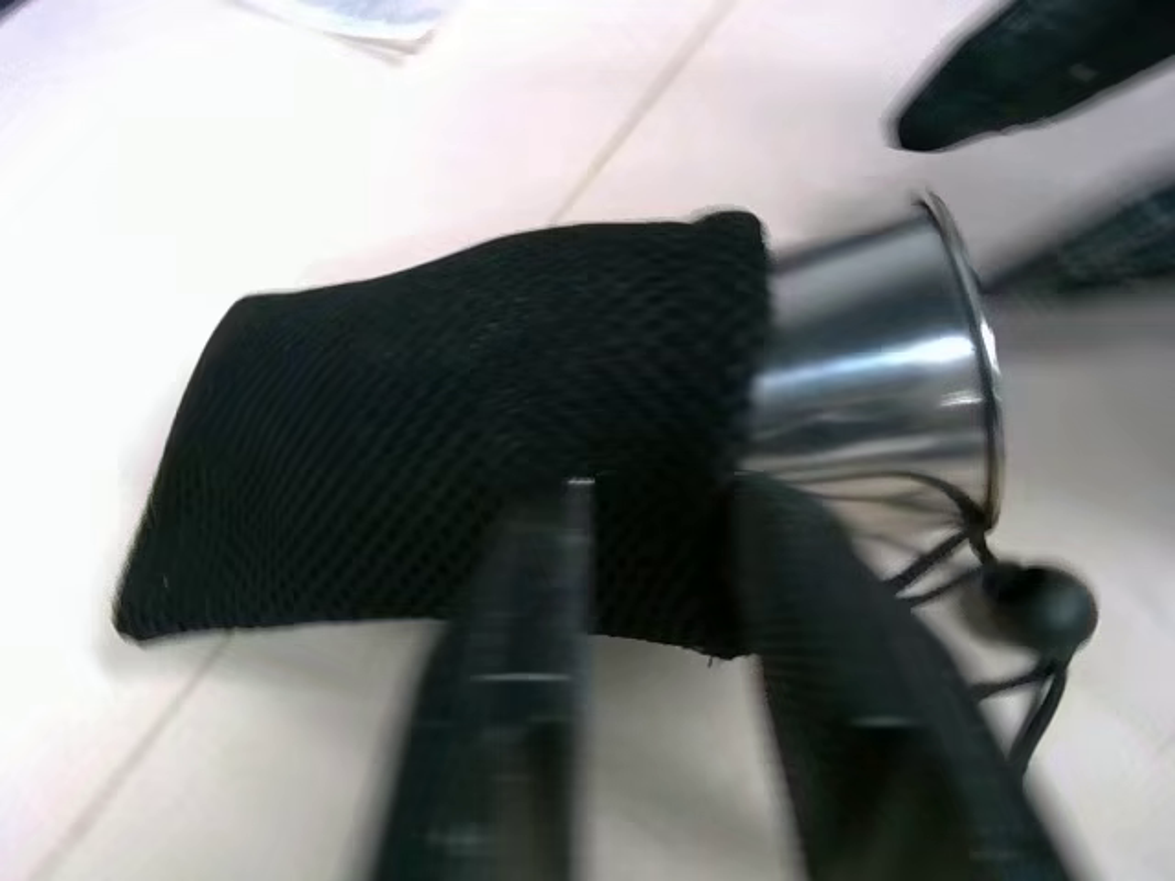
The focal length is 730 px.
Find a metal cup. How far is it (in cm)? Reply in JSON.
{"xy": [874, 393], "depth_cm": 10.3}
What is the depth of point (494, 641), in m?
0.066
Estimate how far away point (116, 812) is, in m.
0.148
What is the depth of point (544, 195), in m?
0.220
